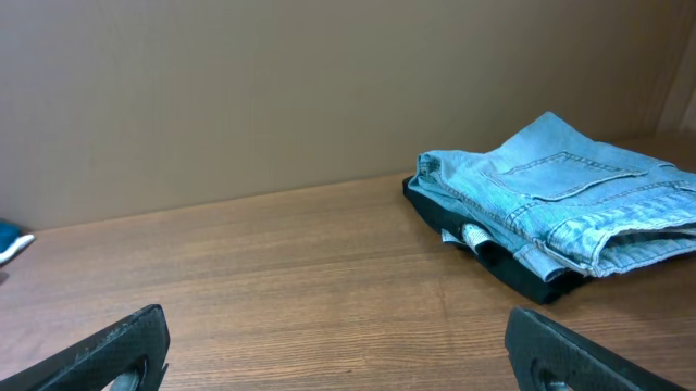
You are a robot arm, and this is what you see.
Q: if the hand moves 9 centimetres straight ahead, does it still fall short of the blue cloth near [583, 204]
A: yes
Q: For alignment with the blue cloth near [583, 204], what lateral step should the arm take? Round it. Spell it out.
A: twenty-one centimetres right
